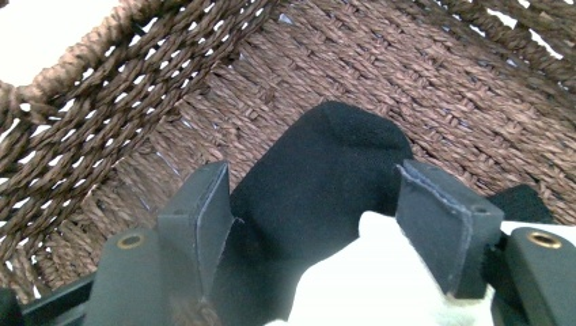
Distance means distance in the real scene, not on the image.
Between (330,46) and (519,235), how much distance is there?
0.415ft

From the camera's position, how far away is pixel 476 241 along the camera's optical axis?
0.069 metres

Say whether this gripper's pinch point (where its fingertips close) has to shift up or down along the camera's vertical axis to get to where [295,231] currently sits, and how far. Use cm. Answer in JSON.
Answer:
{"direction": "down", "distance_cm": 2.2}

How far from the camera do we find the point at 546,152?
0.439ft

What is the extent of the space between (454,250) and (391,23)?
130 mm

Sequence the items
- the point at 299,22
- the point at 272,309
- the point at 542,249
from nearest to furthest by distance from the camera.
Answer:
the point at 542,249 → the point at 272,309 → the point at 299,22

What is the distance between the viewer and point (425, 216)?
85 mm

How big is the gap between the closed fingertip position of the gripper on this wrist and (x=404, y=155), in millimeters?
43

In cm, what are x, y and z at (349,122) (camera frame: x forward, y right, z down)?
(13.0, 2.7, -1.7)

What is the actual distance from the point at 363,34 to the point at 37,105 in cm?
14.8

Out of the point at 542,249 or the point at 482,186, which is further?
the point at 482,186

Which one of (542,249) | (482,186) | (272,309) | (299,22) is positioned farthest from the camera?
(299,22)

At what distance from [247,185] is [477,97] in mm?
119

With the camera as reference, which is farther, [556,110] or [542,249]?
[556,110]

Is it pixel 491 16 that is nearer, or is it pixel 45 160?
pixel 45 160

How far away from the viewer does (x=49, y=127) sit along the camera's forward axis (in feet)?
0.356

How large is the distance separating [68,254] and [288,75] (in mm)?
149

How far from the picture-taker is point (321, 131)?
0.134m

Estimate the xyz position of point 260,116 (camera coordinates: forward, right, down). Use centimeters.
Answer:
(15.7, -1.4, -2.4)

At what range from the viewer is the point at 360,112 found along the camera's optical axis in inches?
5.54

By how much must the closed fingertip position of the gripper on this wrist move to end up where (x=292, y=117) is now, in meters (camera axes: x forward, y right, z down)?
(0.042, -0.006, -0.030)

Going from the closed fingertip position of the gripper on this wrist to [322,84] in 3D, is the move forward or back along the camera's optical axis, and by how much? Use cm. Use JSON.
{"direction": "forward", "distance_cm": 4.3}

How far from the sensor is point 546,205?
129 millimetres

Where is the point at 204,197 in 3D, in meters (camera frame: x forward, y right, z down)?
(0.077, -0.022, 0.009)

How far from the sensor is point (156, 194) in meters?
0.153

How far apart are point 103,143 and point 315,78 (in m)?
0.109

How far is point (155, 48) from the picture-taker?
12.0cm
